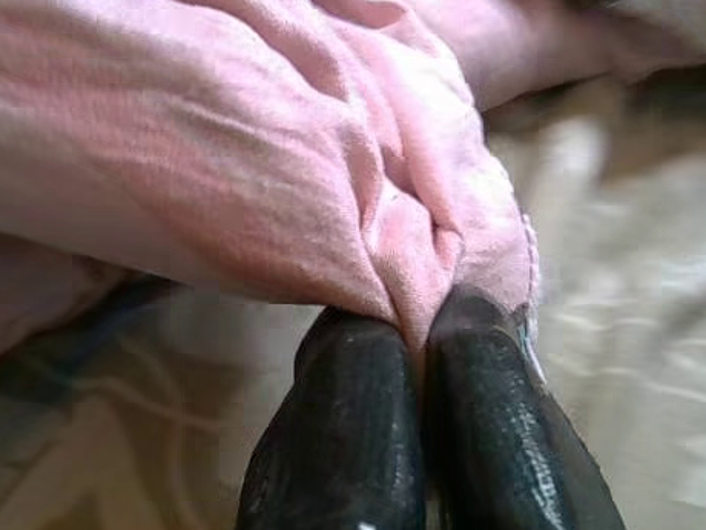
Operator: Straight-line distance, point <125, 159> to the pink cloth at <405, 240>, in metres? Tell me briefly.
Robot: ~0.040 meters
Operator: I want to know how far point <467, 426> is from the camera. Report lengths in metres. Tell me briefly.
Robot: Looks like 0.061 meters.
Operator: Distance of the pink cloth at <405, 240> from the lens, in metres? Answer in a sentence.
Robot: I'd say 0.090 meters.
